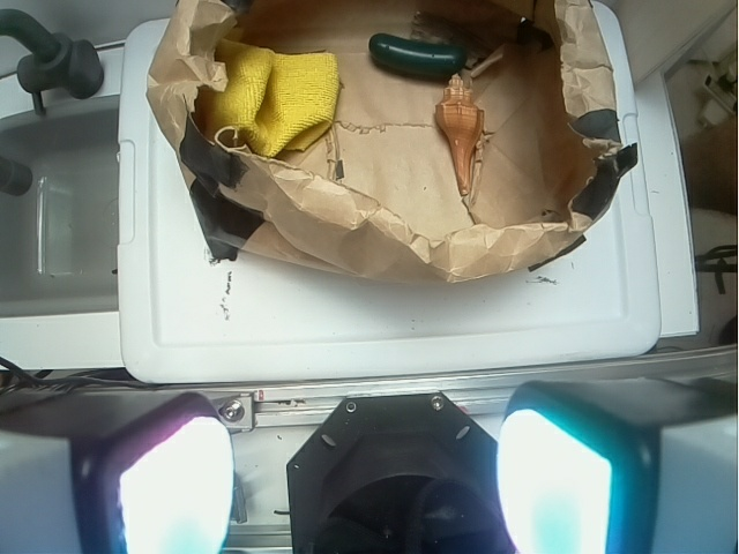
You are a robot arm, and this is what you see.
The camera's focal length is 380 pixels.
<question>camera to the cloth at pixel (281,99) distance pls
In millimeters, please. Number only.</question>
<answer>264</answer>
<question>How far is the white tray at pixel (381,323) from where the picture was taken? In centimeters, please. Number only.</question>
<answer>28.8</answer>
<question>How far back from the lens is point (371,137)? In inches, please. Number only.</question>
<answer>11.2</answer>
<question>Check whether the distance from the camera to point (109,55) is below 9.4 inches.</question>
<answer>Nope</answer>
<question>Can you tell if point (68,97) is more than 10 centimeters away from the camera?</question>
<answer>Yep</answer>
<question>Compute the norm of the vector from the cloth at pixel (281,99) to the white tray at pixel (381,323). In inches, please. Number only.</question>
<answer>7.0</answer>
